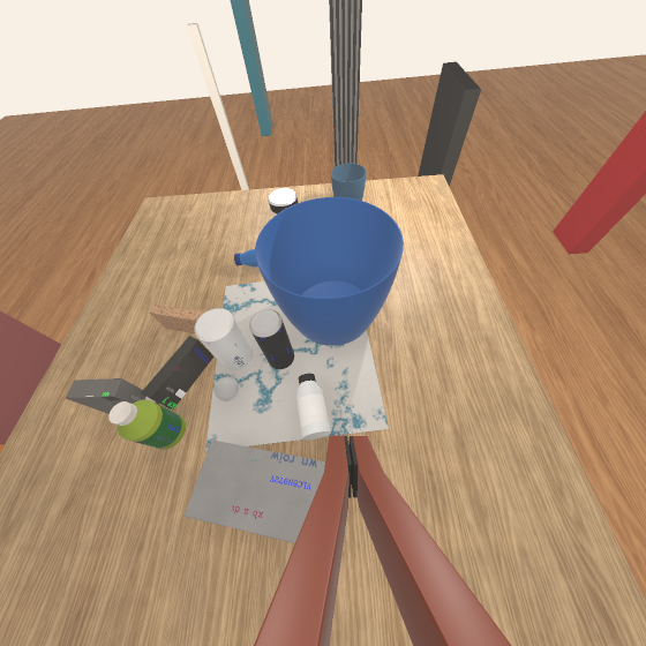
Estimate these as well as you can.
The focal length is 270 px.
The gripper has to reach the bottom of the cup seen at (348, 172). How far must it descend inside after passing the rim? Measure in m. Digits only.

0.099

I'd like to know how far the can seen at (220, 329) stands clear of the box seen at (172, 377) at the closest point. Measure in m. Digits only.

0.016

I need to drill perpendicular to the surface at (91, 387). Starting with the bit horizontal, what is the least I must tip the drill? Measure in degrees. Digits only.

90

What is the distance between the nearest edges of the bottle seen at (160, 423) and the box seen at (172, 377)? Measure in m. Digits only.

0.007

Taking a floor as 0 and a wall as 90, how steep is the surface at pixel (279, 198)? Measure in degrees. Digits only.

2

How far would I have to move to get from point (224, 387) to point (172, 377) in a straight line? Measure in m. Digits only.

0.091

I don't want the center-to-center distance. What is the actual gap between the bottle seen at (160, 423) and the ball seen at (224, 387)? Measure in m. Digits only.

0.069

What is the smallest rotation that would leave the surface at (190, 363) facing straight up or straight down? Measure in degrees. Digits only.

90

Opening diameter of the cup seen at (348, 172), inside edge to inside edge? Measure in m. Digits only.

0.089

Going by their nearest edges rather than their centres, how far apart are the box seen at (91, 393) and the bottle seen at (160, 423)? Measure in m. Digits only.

0.015

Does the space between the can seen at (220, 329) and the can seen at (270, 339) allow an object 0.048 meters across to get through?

No

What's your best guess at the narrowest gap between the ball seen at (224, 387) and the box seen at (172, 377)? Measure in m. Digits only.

0.057

